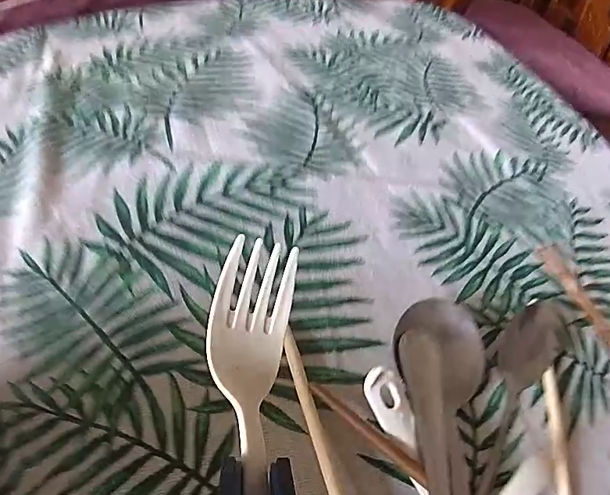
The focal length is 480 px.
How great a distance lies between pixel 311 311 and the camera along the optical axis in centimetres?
21.5

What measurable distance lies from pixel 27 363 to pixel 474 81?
0.43 m

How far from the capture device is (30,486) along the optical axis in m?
0.14

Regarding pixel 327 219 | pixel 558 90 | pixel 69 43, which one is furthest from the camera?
pixel 558 90

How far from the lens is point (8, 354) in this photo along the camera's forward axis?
176 mm

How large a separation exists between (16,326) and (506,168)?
1.066 feet

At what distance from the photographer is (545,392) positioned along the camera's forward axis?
0.20m

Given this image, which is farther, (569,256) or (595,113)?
(595,113)

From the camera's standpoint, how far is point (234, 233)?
240 millimetres

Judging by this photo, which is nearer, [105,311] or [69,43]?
[105,311]

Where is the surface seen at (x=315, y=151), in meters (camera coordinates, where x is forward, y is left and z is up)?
(0.297, -0.007, 0.060)

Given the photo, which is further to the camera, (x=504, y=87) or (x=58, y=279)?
(x=504, y=87)

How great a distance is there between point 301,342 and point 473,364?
7.7cm

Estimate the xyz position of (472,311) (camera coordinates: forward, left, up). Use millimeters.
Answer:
(232, -85, -29)

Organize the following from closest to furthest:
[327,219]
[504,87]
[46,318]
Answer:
[46,318] → [327,219] → [504,87]

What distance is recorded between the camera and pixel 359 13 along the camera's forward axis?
1.631 feet

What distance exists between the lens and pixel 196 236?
0.24 metres

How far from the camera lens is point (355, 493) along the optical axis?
0.16 metres

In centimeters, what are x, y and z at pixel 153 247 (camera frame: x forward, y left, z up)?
(22.7, 7.3, 0.1)

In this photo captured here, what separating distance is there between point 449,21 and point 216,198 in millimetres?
465

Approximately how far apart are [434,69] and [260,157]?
23.6cm

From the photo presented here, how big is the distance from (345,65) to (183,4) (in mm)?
203

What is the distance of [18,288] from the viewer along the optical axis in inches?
7.87
